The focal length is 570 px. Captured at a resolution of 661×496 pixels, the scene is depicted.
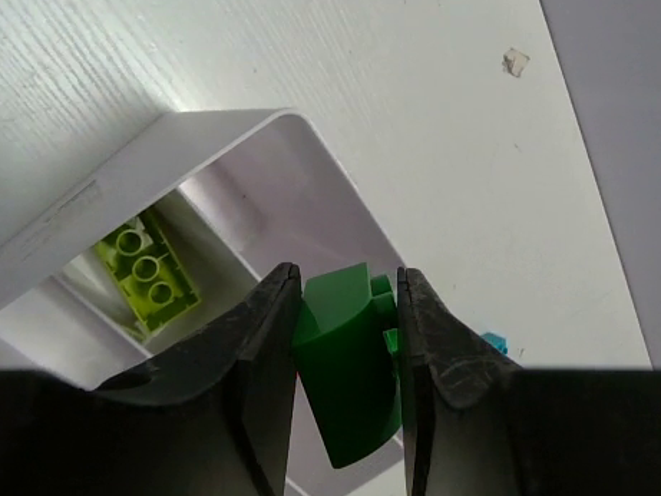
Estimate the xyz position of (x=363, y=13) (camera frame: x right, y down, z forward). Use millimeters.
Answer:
(22, -152, 357)

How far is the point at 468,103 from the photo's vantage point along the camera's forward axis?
1.387 feet

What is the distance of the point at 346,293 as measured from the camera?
5.35 inches

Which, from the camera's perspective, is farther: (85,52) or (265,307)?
(85,52)

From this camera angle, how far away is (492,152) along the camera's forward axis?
44.8 centimetres

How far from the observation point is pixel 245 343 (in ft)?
0.306

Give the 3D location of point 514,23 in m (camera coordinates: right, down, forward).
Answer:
(0.147, -0.180, 0.431)

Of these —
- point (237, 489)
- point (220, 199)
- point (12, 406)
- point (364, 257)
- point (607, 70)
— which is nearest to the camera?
point (12, 406)

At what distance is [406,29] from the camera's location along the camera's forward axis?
37.8 centimetres

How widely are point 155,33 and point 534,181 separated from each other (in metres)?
0.337

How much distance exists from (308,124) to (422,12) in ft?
0.754

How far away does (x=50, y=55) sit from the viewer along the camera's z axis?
0.891 ft

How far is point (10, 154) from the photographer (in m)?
0.273

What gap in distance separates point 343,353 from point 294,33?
262 mm

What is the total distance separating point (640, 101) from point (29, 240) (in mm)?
446

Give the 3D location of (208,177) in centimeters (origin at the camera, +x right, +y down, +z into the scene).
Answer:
(-6.9, -4.1, 32.4)

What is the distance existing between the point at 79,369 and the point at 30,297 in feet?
0.153

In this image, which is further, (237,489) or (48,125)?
(48,125)

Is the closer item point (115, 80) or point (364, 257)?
point (364, 257)

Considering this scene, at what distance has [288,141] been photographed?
0.751ft

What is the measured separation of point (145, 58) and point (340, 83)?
12.2 cm

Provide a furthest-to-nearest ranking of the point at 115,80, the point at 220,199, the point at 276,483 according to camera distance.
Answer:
the point at 220,199, the point at 115,80, the point at 276,483

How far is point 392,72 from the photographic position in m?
0.379
